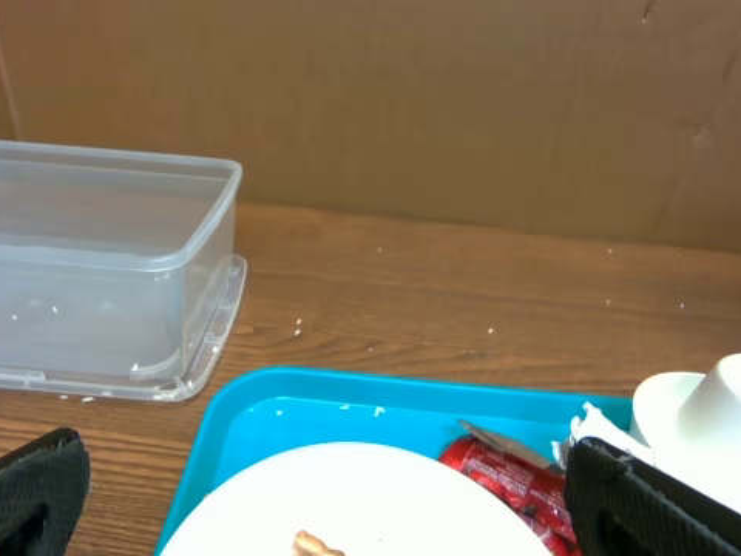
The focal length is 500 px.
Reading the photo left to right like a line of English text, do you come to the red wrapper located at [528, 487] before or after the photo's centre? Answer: after
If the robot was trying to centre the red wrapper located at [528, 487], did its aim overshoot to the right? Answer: no
